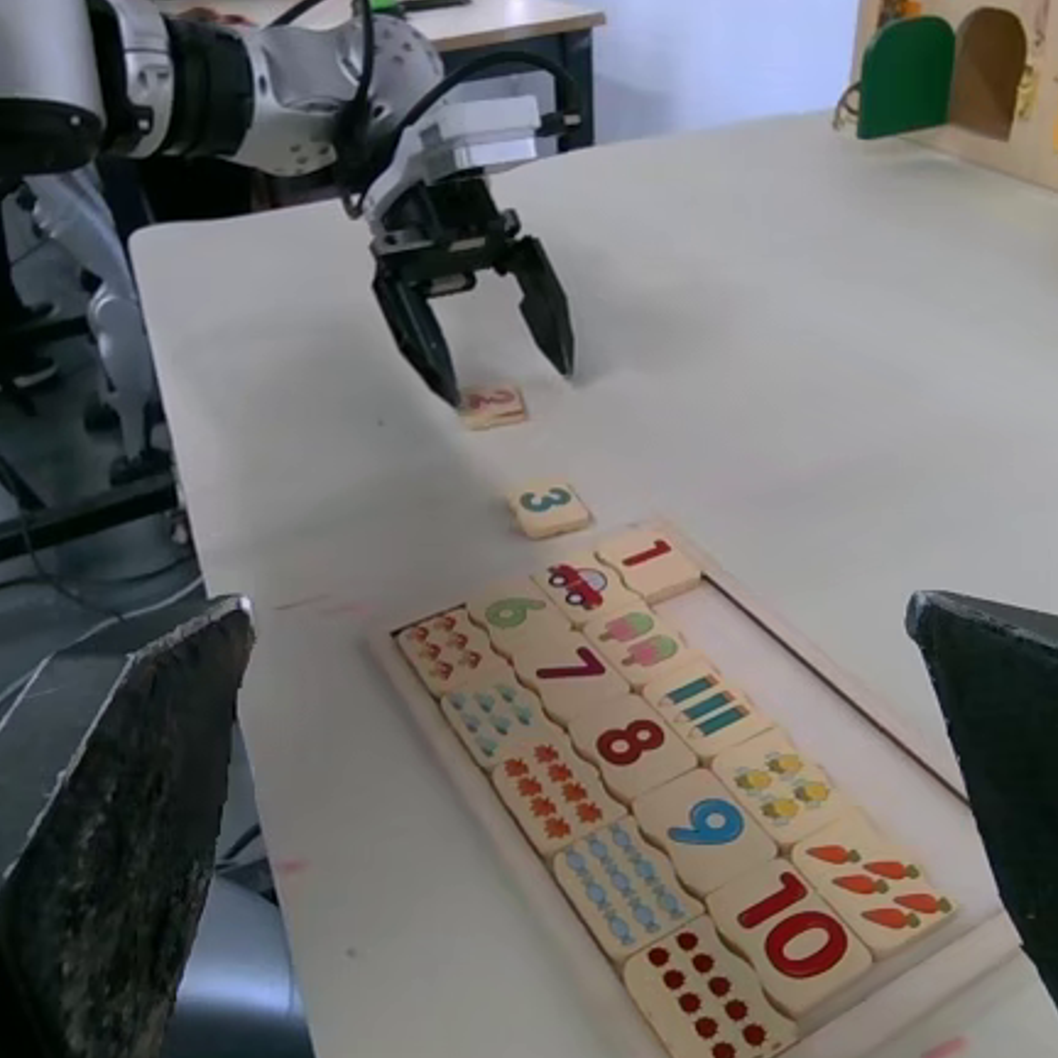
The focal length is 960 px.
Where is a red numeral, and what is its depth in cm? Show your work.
Position in the image: (628, 743)
Edges: (604, 756), (659, 729)
Size in pixels = √((659 - 604)² + (756 - 729)²) = 61 px
Physical size ≈ 1.9 cm
Depth = focal length × physical size / size in pixels = 960 × 1.9 / 61 = 29.9 cm
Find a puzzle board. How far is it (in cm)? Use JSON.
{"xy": [753, 870], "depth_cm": 25.2}
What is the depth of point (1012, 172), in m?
0.674
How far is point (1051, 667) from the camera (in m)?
0.077
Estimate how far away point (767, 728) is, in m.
0.289
